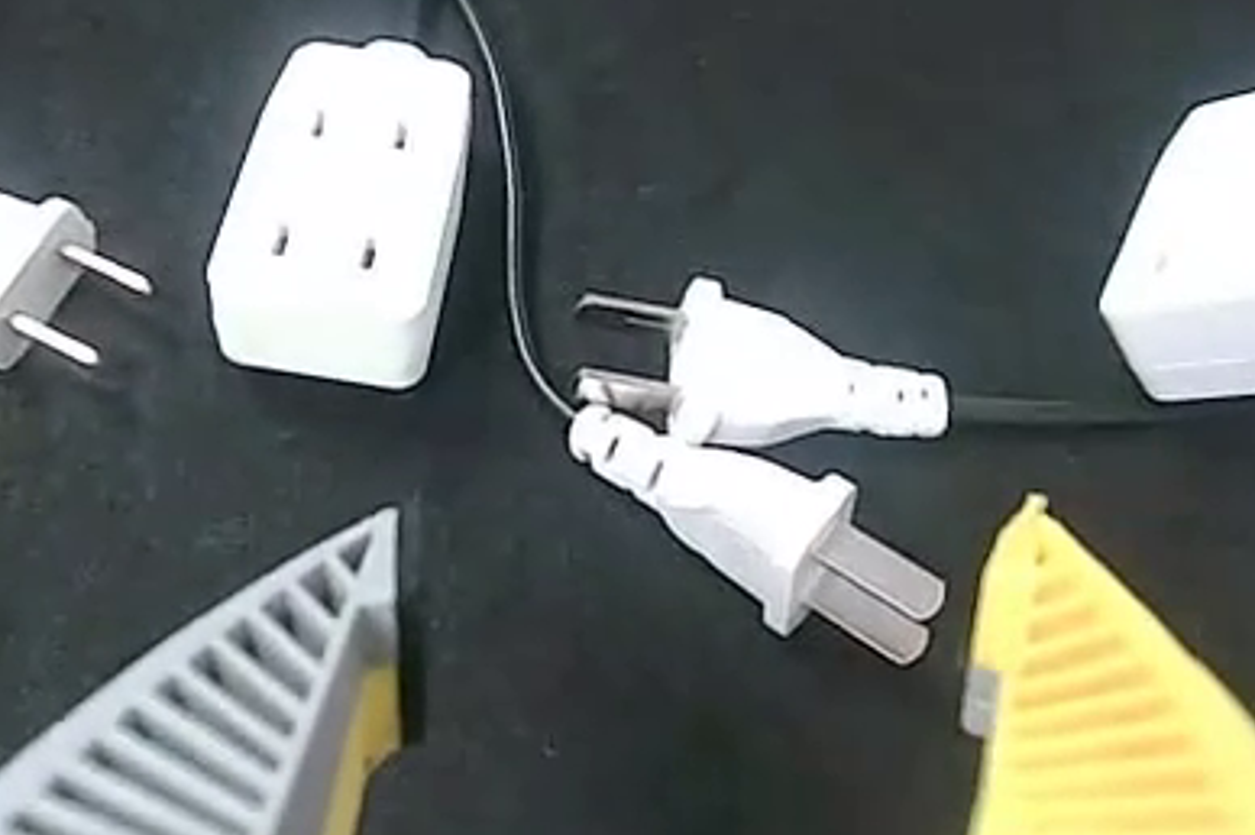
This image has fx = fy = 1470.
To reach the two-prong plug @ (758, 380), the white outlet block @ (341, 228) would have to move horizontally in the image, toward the right.
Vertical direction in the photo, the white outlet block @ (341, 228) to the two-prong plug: down.
